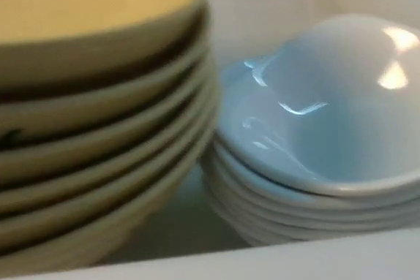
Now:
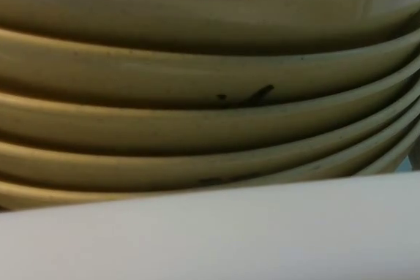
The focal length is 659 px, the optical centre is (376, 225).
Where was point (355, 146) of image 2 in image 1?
[123, 177]
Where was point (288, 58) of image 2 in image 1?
[36, 103]
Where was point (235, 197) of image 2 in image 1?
out of view
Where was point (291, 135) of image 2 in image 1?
[49, 172]
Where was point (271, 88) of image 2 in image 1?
[19, 131]
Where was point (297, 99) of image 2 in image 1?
[53, 137]
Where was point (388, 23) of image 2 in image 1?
[149, 57]
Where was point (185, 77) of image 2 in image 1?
out of view
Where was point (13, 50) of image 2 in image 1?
out of view
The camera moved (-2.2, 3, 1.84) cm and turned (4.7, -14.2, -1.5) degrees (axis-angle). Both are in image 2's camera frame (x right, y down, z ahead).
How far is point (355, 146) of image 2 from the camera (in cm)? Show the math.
Same point in image 1: (123, 177)
Lens distortion: small
Without the rotation = (123, 177) rotated by (-4.7, 14.2, 1.5) degrees = (298, 229)
Disparity in y = 229 - 146 = 83 px
Pixels from centre = 229 - 225 = 4 px
Depth = (focal length * move down - pixels from centre * move ahead) / disparity = (659 * 3 - 4 * 1.84) / 83 = (1977 - 7.36) / 83 = 1969.64 / 83 = 23.7 cm
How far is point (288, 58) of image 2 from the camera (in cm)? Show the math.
Same point in image 1: (36, 103)
Lens distortion: small
Without the rotation = (36, 103) rotated by (-4.7, 14.2, 1.5) degrees = (228, 161)
Disparity in y = 161 - 58 = 103 px
Pixels from centre = 161 - 225 = -64 px
Depth = (focal length * move down - pixels from centre * move ahead) / disparity = (659 * 3 - (-64) * 1.84) / 103 = (1977 - (-117.76)) / 103 = 2094.76 / 103 = 20.3 cm
